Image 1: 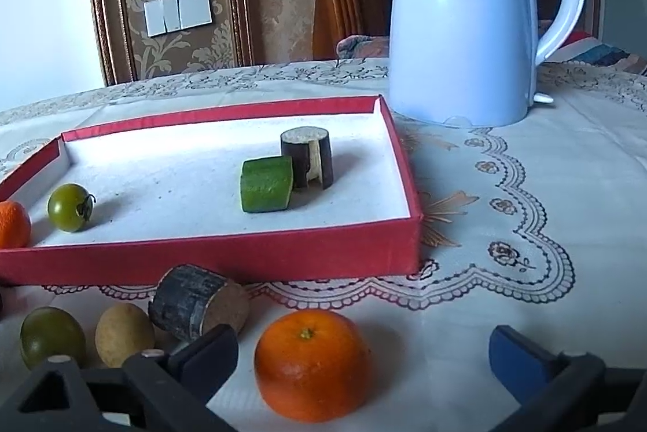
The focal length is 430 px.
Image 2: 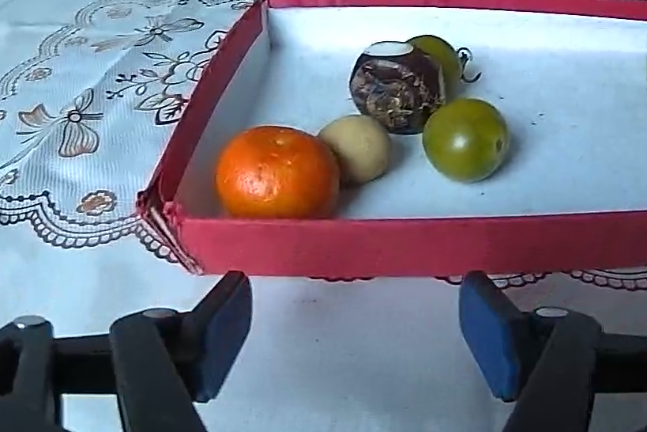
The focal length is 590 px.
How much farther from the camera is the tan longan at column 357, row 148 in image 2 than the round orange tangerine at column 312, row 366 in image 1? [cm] 10
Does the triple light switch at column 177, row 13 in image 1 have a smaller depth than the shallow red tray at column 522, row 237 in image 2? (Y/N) N.
